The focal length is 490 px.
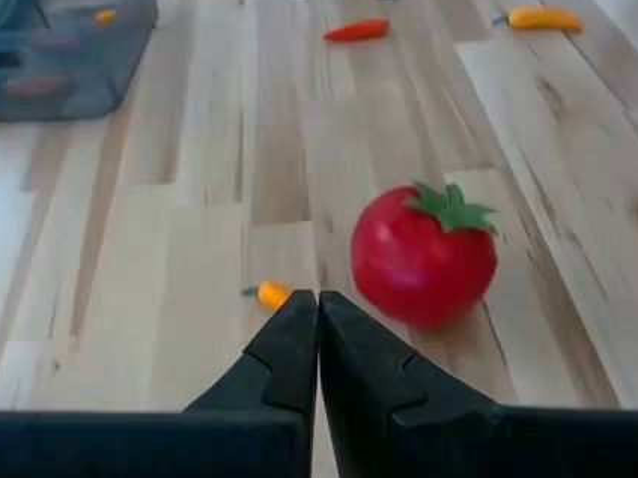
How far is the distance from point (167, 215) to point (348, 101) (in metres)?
0.162

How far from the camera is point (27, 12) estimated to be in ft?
1.531

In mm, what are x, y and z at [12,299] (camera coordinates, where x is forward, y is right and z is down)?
(276, -183, 37)

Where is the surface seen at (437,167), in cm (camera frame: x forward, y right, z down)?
(32.8, 7.7, -4.7)

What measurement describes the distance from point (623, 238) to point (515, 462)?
0.297 meters

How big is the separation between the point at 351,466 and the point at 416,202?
16.3 centimetres

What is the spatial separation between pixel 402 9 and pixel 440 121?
0.153 m

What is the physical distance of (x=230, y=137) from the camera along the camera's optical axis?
353 millimetres

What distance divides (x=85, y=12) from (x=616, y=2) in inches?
19.41

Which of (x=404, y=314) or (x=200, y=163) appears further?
(x=200, y=163)

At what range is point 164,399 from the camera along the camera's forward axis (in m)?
0.240

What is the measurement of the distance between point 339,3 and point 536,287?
0.324 meters

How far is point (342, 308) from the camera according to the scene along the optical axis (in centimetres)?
9.5

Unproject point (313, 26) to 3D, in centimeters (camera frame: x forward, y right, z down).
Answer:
(43.6, -0.6, -19.2)

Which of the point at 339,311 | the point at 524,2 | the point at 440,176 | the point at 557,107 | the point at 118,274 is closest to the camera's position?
the point at 339,311

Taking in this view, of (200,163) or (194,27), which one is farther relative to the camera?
(194,27)

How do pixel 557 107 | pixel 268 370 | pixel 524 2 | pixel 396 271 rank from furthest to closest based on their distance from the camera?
pixel 524 2 → pixel 557 107 → pixel 396 271 → pixel 268 370

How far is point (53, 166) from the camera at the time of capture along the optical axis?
1.124ft

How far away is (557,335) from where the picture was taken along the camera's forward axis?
0.256 metres

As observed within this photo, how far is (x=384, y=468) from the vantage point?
63 mm

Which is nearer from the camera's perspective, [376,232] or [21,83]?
[376,232]

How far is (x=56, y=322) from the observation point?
0.266 m

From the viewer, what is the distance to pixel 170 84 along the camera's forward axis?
39.4 centimetres
